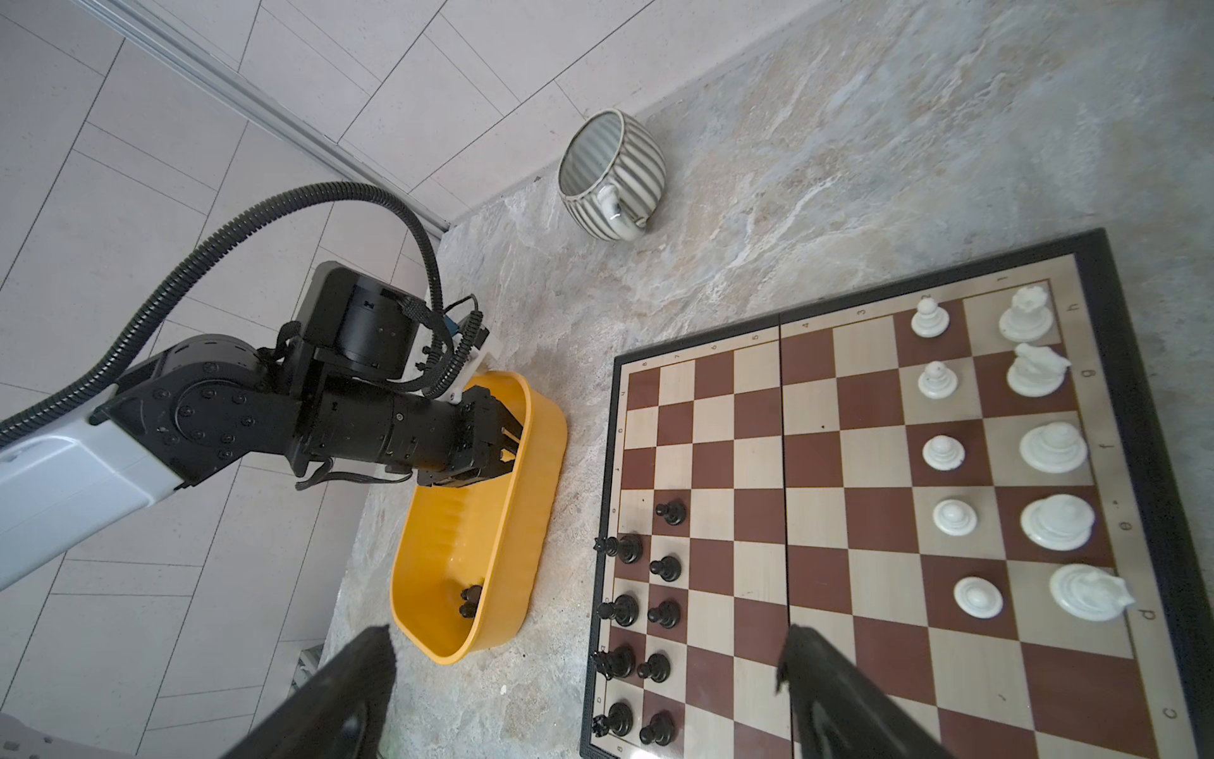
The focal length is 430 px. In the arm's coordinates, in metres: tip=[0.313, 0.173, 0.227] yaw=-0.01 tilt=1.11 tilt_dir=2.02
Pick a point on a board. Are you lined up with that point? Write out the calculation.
Board: pixel (773, 420)
Spot straight below the gripper: (824, 641)
Gap right in the picture ≈ -0.001 m
Gap up in the picture ≈ 0.119 m
Picture right, in the arm's axes = (cos(yaw), sin(yaw)) = (cos(-0.01), sin(-0.01)) = (1.000, -0.010)
Picture up, in the arm's axes = (-sin(yaw), cos(yaw)) = (0.010, 1.000)
Move = gap right × picture right + gap up × picture up = -0.001 × (1.000, -0.010) + 0.119 × (0.010, 1.000) = (0.000, 0.119) m
Goal = tip + move = (0.313, 0.173) + (0.000, 0.119) = (0.313, 0.292) m
Length of the move = √(0.000² + 0.119²) = 0.119 m
Lined up (within 0.02 m)? 0.119 ≥ 0.02, so no
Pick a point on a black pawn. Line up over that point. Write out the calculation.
Black pawn: pixel (664, 567)
Spot straight below the gripper: (824, 641)
Gap right in the picture ≈ -0.083 m
Gap up in the picture ≈ 0.040 m
Picture right, in the arm's axes = (cos(yaw), sin(yaw)) = (cos(-0.01), sin(-0.01)) = (1.000, -0.010)
Picture up, in the arm's axes = (-sin(yaw), cos(yaw)) = (0.010, 1.000)
Move = gap right × picture right + gap up × picture up = -0.083 × (1.000, -0.010) + 0.040 × (0.010, 1.000) = (-0.083, 0.041) m
Goal = tip + move = (0.313, 0.173) + (-0.083, 0.041) = (0.230, 0.214) m
Length of the move = √((-0.083)² + 0.041²) = 0.093 m
Lined up before the move (within 0.02 m)? 0.093 ≥ 0.02, so no
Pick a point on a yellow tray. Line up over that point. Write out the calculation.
Yellow tray: pixel (474, 533)
Spot straight below the gripper: (824, 641)
Gap right in the picture ≈ -0.340 m
Gap up in the picture ≈ 0.100 m
Picture right, in the arm's axes = (cos(yaw), sin(yaw)) = (cos(-0.01), sin(-0.01)) = (1.000, -0.010)
Picture up, in the arm's axes = (-sin(yaw), cos(yaw)) = (0.010, 1.000)
Move = gap right × picture right + gap up × picture up = -0.340 × (1.000, -0.010) + 0.100 × (0.010, 1.000) = (-0.339, 0.103) m
Goal = tip + move = (0.313, 0.173) + (-0.339, 0.103) = (-0.026, 0.276) m
Length of the move = √((-0.339)² + 0.103²) = 0.354 m
Lined up before the move (within 0.02 m)? 0.354 ≥ 0.02, so no
